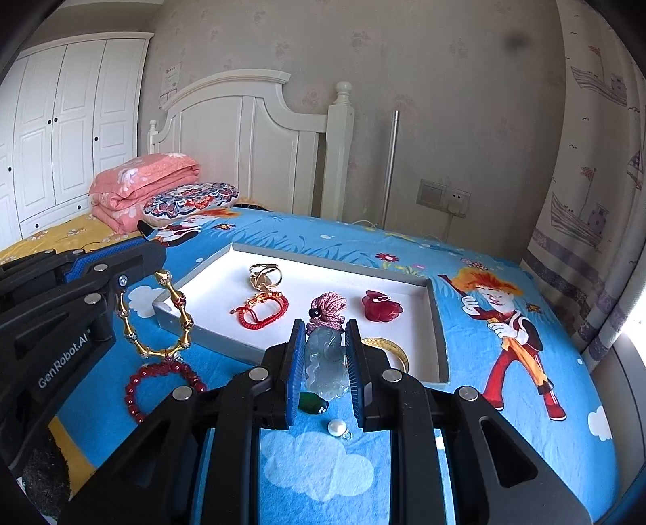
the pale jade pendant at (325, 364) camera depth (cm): 10.8
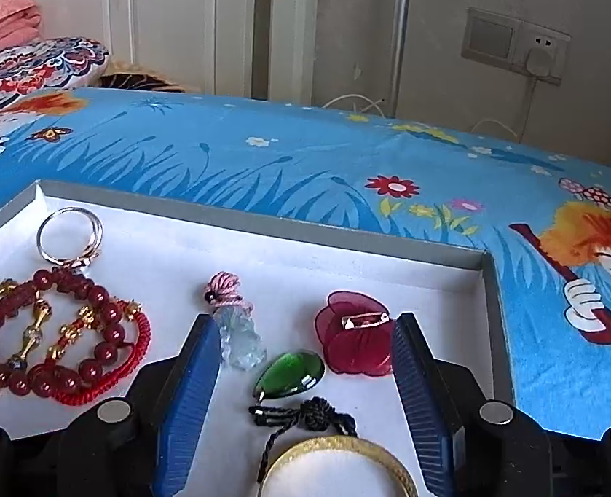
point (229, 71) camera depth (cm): 82.1
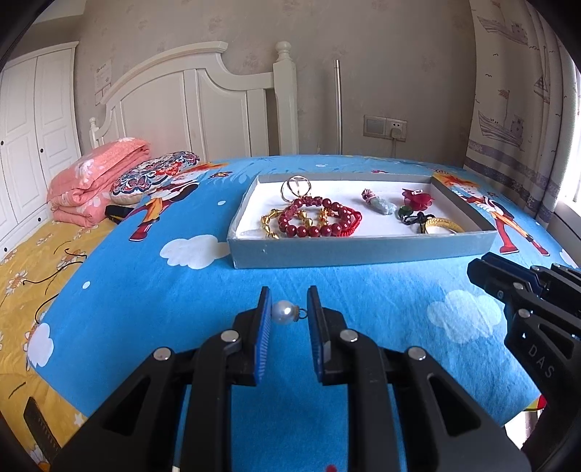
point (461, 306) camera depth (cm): 14.0
